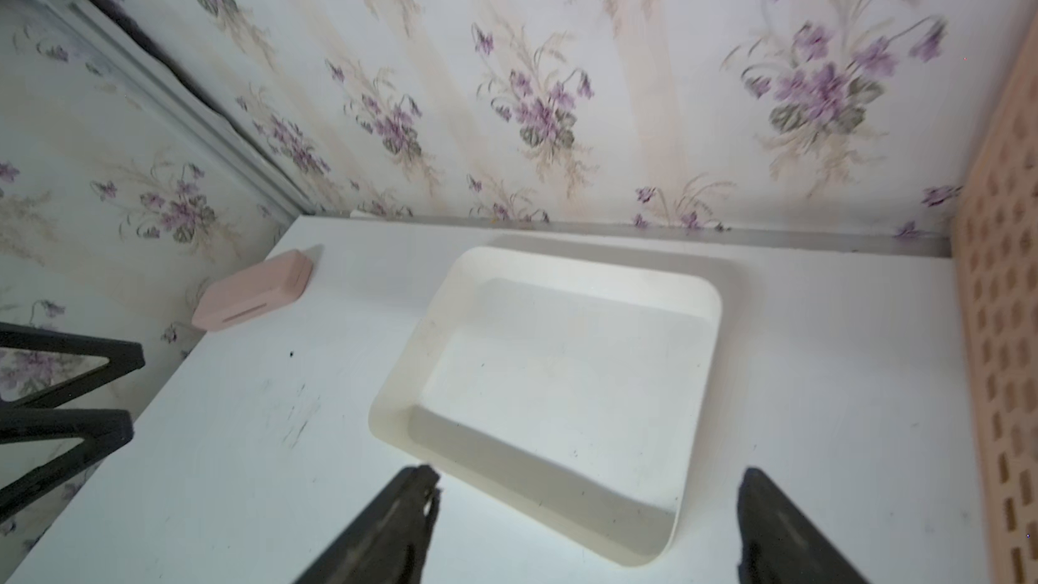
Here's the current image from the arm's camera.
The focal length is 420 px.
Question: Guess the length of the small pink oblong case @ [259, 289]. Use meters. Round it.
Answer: Around 0.17 m.

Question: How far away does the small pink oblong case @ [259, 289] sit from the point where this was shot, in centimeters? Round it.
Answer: Around 56 cm.

